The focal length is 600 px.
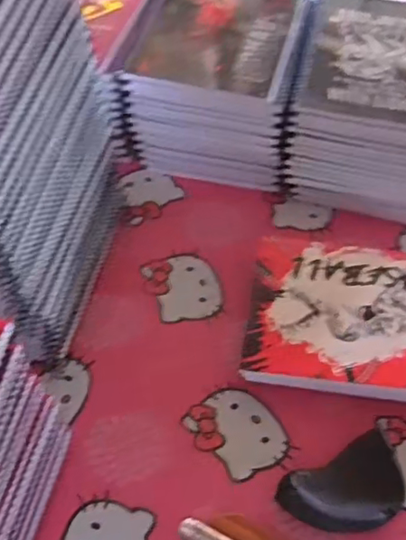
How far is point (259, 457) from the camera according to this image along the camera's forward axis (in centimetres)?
48.7

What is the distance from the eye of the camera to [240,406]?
1.691ft

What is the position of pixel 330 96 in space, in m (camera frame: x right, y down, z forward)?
(0.121, -0.162, 0.596)

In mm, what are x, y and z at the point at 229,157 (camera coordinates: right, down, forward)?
(28, -115, 651)

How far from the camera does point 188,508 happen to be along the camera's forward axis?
460 millimetres

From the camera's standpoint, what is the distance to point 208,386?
20.83 inches

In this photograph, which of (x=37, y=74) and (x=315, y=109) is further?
(x=315, y=109)

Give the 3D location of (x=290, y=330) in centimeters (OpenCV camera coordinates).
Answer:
(7.7, 5.4, 52.4)

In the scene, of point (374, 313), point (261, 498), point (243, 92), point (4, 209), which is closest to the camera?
point (4, 209)

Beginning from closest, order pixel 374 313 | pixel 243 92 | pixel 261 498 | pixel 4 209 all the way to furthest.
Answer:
pixel 4 209
pixel 261 498
pixel 374 313
pixel 243 92

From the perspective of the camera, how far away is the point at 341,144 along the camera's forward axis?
1.959ft

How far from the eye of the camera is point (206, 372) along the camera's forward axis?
0.538 metres

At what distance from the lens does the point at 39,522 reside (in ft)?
1.467

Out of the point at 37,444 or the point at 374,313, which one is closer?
the point at 37,444

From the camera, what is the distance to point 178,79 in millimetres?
600

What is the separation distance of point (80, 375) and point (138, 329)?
0.070 metres

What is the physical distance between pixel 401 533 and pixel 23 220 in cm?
37.1

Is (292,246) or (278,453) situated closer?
(278,453)

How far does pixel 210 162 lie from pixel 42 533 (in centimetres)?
40.8

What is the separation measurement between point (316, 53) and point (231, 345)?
301mm

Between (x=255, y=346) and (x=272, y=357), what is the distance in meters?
0.018

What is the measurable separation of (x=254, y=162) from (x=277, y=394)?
0.251 m

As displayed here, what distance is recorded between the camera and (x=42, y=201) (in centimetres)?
45.3
